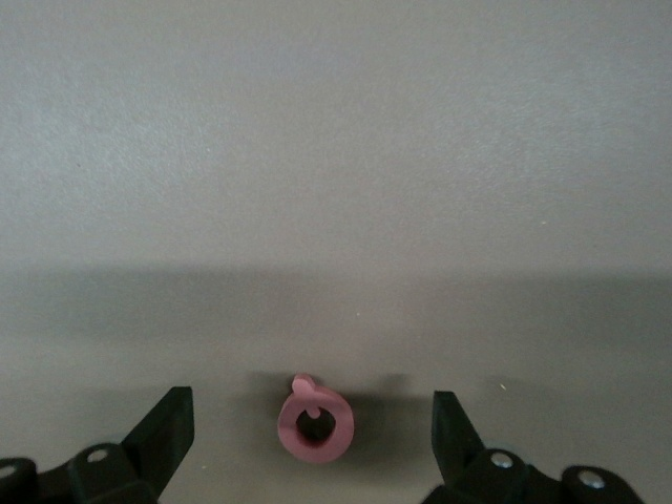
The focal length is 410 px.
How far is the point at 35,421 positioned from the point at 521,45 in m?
0.27

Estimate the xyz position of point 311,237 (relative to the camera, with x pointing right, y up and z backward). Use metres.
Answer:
(-0.012, 0.008, -0.174)

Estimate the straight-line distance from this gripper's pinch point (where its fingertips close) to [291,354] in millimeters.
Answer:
26

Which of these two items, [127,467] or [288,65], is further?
[288,65]

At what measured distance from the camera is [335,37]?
0.542ft

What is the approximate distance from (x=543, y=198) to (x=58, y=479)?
0.614ft

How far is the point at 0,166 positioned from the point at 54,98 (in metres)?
0.04

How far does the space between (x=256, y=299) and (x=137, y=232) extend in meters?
0.06

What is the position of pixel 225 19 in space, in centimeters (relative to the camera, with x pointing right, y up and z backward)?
(-4.7, 9.8, -16.7)

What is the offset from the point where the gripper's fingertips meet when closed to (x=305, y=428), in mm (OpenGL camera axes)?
(-5, -14, -16)

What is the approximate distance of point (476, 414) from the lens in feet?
0.58

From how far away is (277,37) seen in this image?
16.6cm

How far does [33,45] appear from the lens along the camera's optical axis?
0.560 feet

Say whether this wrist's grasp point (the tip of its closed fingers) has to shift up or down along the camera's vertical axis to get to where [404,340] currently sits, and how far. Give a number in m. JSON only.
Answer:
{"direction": "up", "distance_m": 0.026}

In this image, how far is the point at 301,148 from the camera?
170 mm

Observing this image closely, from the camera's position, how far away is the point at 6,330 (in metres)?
0.18

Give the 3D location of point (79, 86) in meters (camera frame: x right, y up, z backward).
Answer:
(-0.111, 0.072, -0.172)

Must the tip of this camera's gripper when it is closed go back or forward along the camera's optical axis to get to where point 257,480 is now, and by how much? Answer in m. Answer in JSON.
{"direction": "forward", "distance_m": 0.020}

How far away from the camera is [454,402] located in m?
0.14

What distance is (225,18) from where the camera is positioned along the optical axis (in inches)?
6.56

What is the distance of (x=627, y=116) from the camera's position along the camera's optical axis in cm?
16.4

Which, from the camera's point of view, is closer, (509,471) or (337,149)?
(509,471)

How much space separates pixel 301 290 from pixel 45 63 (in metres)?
0.14

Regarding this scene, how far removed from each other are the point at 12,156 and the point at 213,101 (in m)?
0.09
